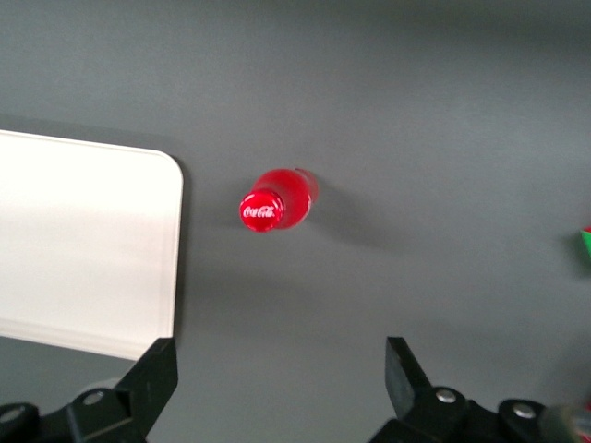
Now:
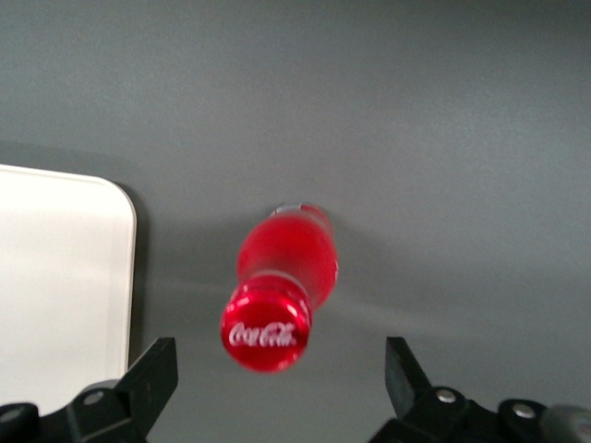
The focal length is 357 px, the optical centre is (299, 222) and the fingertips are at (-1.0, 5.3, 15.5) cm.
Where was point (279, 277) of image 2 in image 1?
[269, 189]
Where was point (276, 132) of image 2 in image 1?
[280, 118]
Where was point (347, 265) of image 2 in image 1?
[331, 213]
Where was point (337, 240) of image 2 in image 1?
[323, 195]
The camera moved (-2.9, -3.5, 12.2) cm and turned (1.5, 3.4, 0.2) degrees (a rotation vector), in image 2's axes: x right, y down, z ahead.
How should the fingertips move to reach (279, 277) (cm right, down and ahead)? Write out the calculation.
In image 1: (269, 189)
Lens distortion: small
Without the rotation = (269, 189) rotated by (-1.5, -3.4, -0.2) degrees = (248, 198)
Shift in y = 198 - 277 = -79 px
Pixels from centre = 198 - 222 = -24 px
Depth = (focal length · move down - pixels from centre · move ahead) / shift = (357 · (-3.5) - (-24) · 12.2) / (-79) = (-1249.5 - (-292.8)) / (-79) = -956.7 / (-79) = 12.1 cm
Right of the camera = (x - centre x) · depth / focal length = (279 - 299) · 12.1 / 357 = -0.7 cm
Down from the camera = (y - centre y) · depth / focal length = (277 - 222) · 12.1 / 357 = 1.9 cm
Offset = (right, down, depth) - fingertips = (-0.7, 1.9, 12.1) - (-1.0, 5.3, 15.5) = (0.3, -3.4, -3.4) cm
Is that point where the fingertips would close? no
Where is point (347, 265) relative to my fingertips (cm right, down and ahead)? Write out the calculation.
In image 1: (331, 213)
Lens distortion: small
Without the rotation = (331, 213) rotated by (-1.5, -3.4, -0.2) degrees = (310, 222)
Shift in y = 222 - 265 = -43 px
Pixels from centre = 222 - 222 = 0 px
Depth = (focal length · move down - pixels from centre · move ahead) / shift = (357 · (-3.5) - 0 · 12.2) / (-43) = (-1249.5 - 0) / (-43) = -1249.5 / (-43) = 29.1 cm
Right of the camera = (x - centre x) · depth / focal length = (347 - 299) · 29.1 / 357 = 3.9 cm
Down from the camera = (y - centre y) · depth / focal length = (265 - 222) · 29.1 / 357 = 3.5 cm
Offset = (right, down, depth) - fingertips = (3.9, 3.5, 29.1) - (-1.0, 5.3, 15.5) = (4.9, -1.8, 13.6) cm
Is that point where the fingertips would close? no
